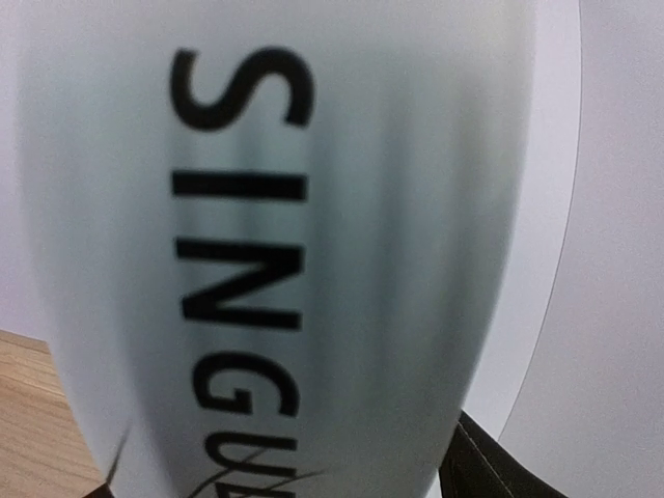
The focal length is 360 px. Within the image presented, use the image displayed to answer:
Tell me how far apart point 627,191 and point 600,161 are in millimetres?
53

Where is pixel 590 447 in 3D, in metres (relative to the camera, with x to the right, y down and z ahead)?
(0.310, 0.231, 0.291)

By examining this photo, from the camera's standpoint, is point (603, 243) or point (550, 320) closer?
point (603, 243)

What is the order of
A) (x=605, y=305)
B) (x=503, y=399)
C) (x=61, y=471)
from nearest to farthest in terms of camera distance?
(x=61, y=471), (x=605, y=305), (x=503, y=399)

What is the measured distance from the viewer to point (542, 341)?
407mm

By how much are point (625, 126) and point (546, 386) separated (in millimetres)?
335

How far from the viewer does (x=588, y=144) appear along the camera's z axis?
32.8 cm

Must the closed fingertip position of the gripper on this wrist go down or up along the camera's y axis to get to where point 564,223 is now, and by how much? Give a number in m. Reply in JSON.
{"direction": "up", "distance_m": 0.085}

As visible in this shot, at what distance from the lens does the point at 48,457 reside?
0.179 meters

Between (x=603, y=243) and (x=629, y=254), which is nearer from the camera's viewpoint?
(x=629, y=254)

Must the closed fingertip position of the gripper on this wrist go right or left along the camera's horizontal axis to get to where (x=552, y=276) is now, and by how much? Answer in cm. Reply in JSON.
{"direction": "right", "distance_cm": 29.3}

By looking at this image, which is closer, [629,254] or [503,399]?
[629,254]

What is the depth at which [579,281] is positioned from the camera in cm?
35.0

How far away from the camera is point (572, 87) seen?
0.331m

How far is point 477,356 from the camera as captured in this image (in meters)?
0.424

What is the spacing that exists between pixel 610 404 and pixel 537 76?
1.246 ft

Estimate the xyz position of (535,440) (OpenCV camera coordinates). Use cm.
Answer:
(29.4, 26.6, 38.8)

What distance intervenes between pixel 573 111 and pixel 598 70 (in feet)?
0.208

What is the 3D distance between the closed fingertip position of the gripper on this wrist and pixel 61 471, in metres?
0.230

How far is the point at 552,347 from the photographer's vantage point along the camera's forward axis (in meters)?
0.386

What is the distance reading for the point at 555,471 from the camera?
0.336 metres

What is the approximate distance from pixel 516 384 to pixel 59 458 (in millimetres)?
536

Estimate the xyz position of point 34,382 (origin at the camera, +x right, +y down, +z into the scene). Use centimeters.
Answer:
(-26.8, 12.2, 23.8)

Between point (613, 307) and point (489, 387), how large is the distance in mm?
210

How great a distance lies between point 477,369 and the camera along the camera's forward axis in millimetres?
429

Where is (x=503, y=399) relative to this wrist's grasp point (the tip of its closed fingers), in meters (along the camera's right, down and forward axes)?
(0.261, 0.166, 0.350)

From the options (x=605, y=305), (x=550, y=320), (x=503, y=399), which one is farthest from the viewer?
(x=503, y=399)
